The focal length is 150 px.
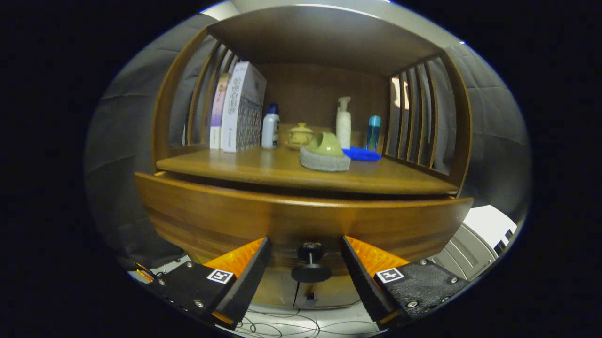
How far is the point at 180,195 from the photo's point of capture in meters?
0.130

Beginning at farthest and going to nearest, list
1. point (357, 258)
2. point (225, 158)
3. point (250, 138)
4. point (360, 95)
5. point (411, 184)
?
point (360, 95), point (250, 138), point (225, 158), point (411, 184), point (357, 258)

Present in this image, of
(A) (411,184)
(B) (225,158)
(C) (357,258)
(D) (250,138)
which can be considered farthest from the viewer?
(D) (250,138)

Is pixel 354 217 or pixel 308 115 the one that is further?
pixel 308 115

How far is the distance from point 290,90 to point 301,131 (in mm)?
223

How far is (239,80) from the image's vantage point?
25.0 cm

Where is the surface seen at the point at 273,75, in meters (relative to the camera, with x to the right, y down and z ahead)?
(-0.113, -0.402, 0.425)

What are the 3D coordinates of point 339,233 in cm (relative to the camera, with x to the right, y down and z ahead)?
(3.5, 6.7, 14.1)

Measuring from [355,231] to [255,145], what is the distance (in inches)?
14.79

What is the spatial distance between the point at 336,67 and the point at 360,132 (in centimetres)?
29.4

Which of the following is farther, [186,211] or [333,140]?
[333,140]

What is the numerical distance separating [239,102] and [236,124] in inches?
2.24

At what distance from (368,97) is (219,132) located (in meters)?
0.493

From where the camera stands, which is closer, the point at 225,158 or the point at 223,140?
the point at 225,158

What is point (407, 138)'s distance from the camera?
35.1cm

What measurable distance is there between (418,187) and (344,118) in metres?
0.303

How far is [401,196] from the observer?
17.7 cm

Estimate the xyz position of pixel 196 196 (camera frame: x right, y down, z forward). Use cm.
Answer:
(-11.3, 2.6, 13.0)

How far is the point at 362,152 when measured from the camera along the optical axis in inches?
14.09

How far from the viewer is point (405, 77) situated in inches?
12.43

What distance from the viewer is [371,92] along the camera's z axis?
441 mm

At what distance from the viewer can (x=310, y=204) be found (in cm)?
13.3

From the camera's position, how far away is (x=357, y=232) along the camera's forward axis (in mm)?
141
